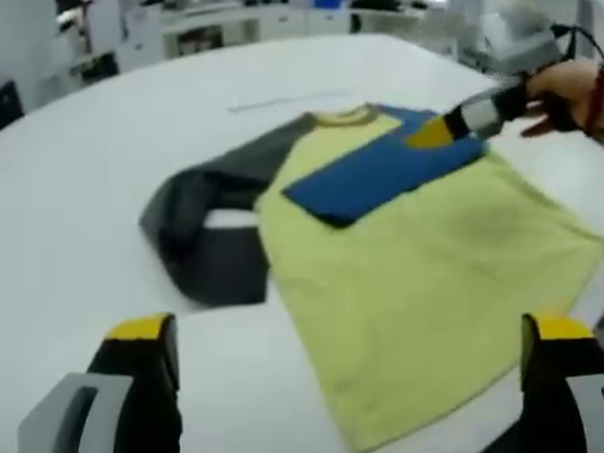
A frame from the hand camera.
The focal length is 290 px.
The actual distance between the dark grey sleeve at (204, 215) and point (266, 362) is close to 0.169 meters.
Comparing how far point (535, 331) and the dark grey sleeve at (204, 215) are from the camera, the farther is the dark grey sleeve at (204, 215).
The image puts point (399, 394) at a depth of 0.175 meters.
